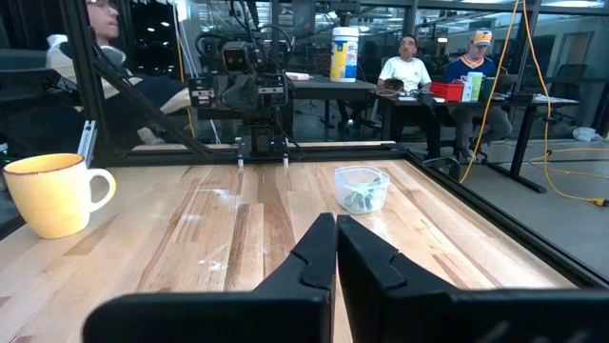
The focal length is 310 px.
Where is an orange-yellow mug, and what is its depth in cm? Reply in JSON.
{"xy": [52, 193], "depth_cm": 40.7}
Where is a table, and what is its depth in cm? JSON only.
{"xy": [333, 86], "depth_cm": 118.6}
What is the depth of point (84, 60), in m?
0.611
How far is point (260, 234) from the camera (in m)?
0.456
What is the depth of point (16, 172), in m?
0.413
